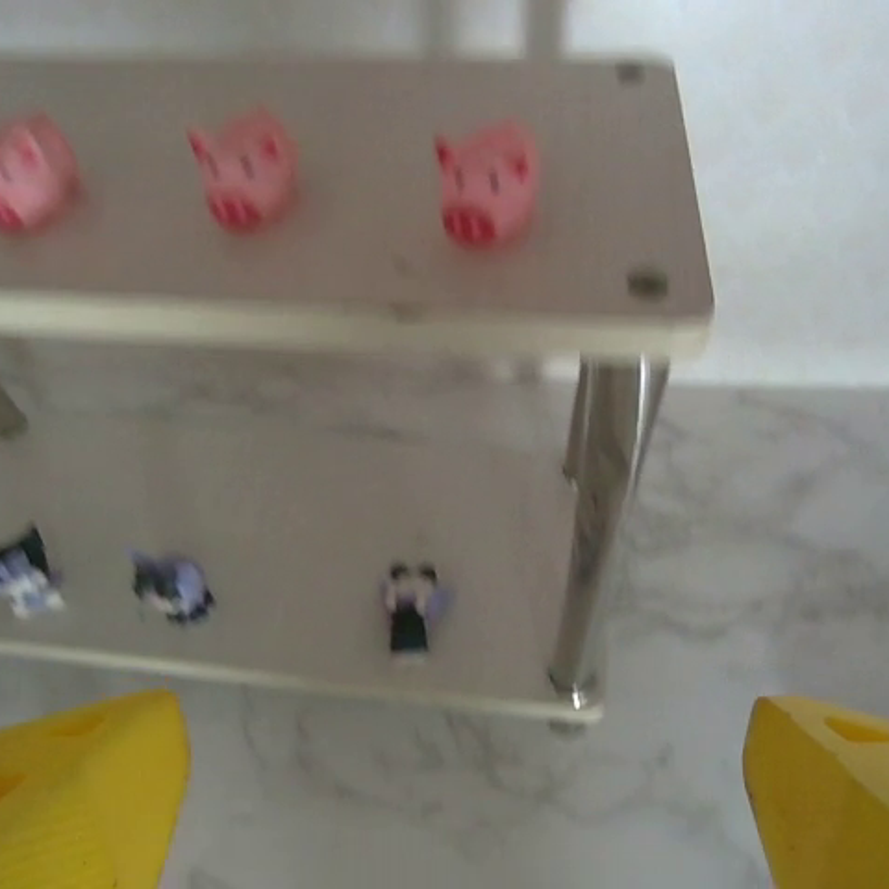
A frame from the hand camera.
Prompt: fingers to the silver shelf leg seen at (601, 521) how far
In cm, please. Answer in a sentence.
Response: The gap is 21.4 cm.

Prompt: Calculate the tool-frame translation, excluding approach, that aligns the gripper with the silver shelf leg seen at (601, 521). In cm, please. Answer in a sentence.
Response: Go 5.5 cm right and 7.9 cm down.

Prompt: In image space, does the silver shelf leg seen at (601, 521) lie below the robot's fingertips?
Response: No.

